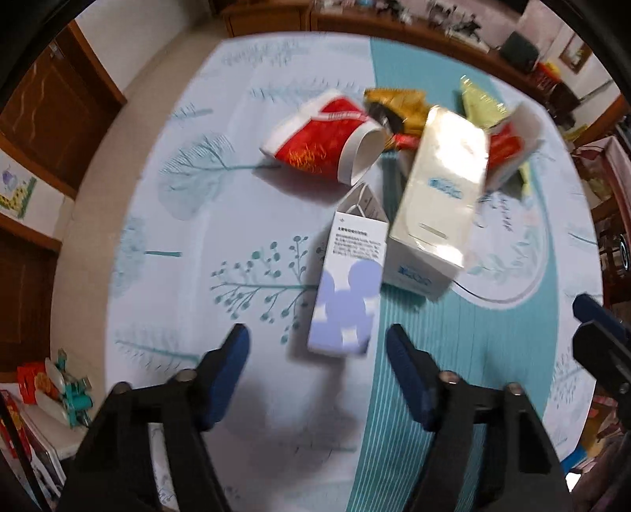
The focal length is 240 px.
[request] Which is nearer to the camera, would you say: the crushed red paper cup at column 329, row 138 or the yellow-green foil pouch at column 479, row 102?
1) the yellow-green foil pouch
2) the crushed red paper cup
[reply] 2)
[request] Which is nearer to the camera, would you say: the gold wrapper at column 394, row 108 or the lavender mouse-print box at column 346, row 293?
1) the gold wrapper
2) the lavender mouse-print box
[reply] 2)
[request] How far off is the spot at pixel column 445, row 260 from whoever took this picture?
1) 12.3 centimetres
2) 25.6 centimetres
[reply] 1)
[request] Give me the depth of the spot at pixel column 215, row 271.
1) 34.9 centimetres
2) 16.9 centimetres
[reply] 2)
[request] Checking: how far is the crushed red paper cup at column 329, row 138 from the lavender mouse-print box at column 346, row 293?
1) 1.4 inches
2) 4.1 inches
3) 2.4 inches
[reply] 2)
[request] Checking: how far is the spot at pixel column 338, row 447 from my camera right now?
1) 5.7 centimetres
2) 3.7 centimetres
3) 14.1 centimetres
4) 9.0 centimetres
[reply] 3)
